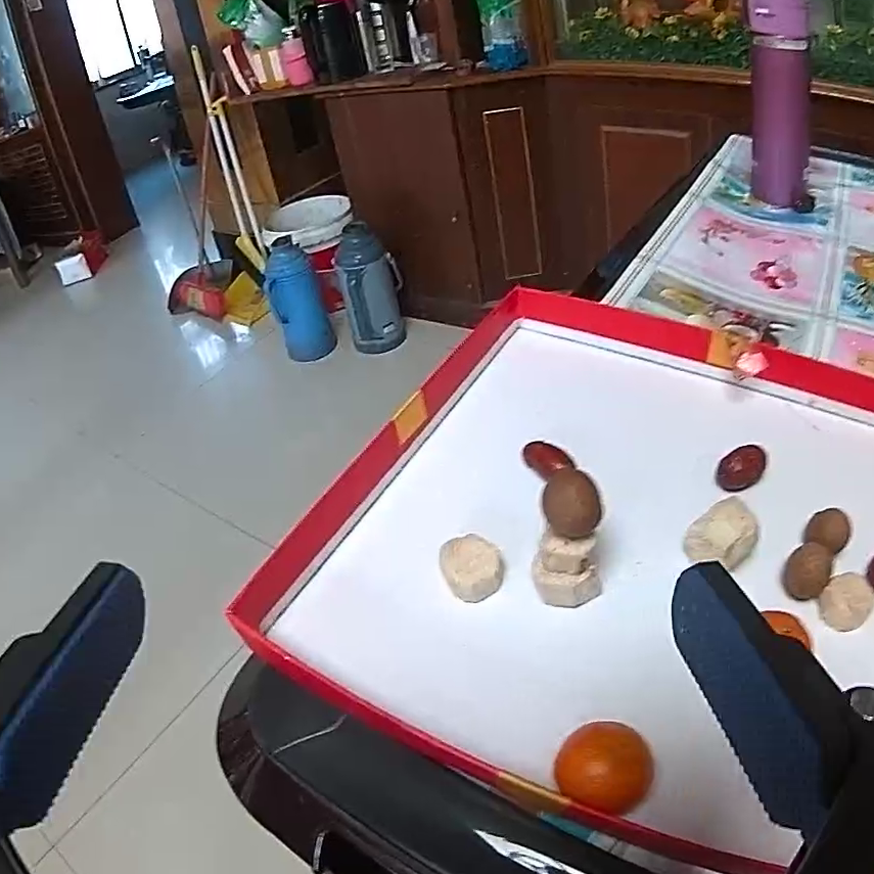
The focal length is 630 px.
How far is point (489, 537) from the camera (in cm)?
27.2
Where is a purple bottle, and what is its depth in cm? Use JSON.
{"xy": [778, 14], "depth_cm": 41.4}
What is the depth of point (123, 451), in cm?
167.8
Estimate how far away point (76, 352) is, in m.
2.257
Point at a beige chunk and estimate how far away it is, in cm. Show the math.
Pixel: (471, 563)
Edge pixels: (461, 536), (483, 600)
Apparent size = sqrt((483 - 461)^2 + (600 - 536)^2) = 68 px
Real size ≈ 2.8 cm
Distance from the camera = focal length * real size / apparent size = 630 * 2.8 / 68 = 25.9 cm
